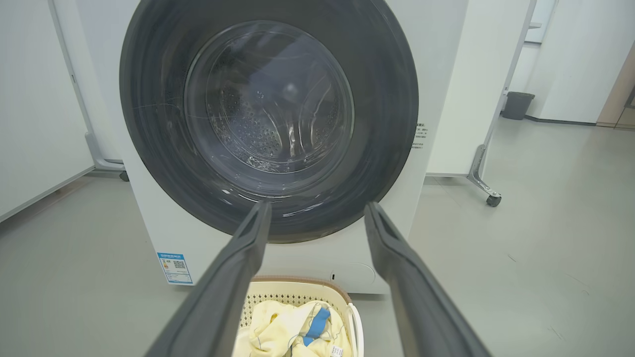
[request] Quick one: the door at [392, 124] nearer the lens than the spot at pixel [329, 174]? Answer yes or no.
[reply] yes
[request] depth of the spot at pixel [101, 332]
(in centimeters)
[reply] 53.0
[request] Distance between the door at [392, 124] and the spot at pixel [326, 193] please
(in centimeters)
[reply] 17.3
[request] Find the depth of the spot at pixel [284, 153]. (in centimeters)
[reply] 50.1
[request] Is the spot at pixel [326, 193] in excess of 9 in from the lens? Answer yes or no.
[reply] yes
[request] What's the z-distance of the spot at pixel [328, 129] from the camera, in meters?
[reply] 0.460
